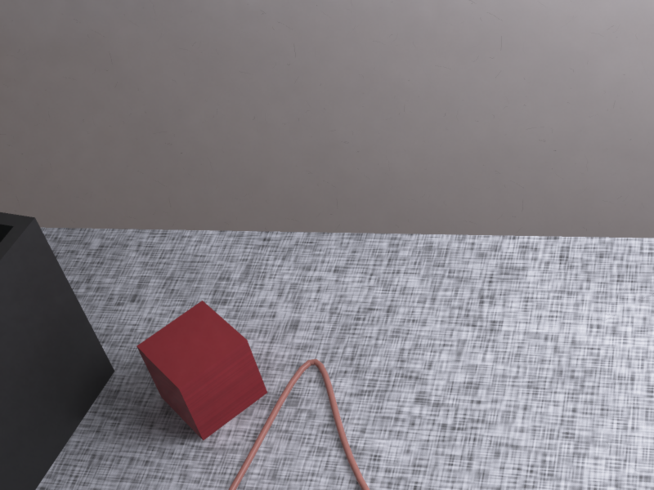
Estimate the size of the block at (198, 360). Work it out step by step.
True size ~ 6.1 cm
Edges: (170, 323), (238, 414)
Size in pixels = sqrt((238 - 170)**2 + (414 - 323)**2) = 114 px
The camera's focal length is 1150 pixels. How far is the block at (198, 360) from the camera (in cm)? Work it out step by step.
Distance = focal length * true size / size in pixels = 1150 * 6.1 / 114 = 61.5 cm
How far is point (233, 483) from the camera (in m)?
0.58
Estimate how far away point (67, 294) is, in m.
0.61
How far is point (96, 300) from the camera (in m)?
0.70
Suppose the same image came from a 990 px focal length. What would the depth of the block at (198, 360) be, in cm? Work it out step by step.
Distance = focal length * true size / size in pixels = 990 * 6.1 / 114 = 53.0 cm
